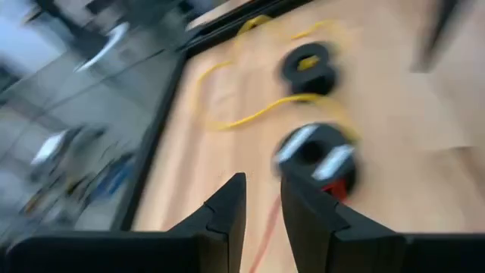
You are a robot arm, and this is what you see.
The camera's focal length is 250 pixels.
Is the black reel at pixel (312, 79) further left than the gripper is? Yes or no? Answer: no
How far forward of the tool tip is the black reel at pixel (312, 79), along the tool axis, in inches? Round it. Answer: approximately 7 inches
